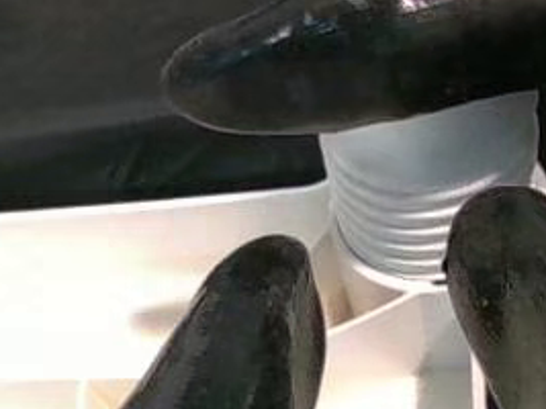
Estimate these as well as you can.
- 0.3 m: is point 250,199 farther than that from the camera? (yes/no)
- no
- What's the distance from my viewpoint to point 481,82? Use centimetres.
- 13.0 cm
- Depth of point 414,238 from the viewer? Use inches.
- 6.5 in
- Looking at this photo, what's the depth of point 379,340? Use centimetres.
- 18.6 cm
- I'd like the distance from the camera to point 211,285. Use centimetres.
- 8.6 cm
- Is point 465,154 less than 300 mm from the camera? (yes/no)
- yes
